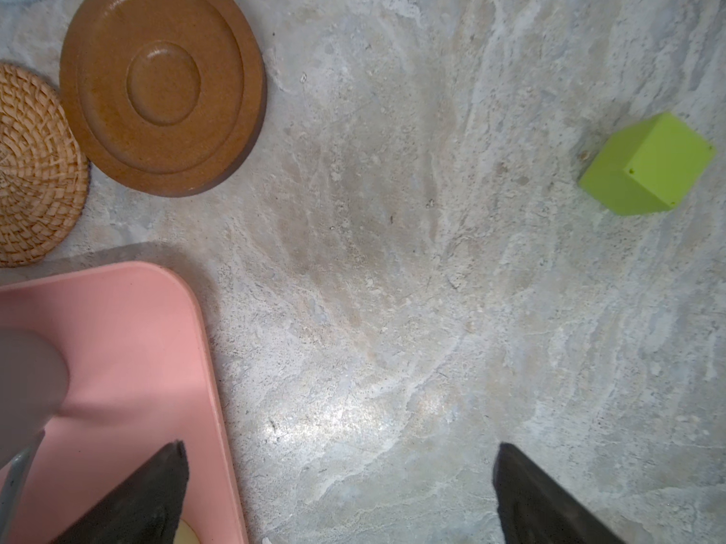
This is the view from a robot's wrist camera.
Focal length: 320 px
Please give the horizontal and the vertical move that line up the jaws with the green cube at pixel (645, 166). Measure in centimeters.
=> Right 13.8 cm, then up 6.3 cm
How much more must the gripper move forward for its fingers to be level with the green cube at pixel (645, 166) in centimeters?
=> 8.8 cm
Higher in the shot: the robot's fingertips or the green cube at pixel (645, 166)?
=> The green cube at pixel (645, 166)
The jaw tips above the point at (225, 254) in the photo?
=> No
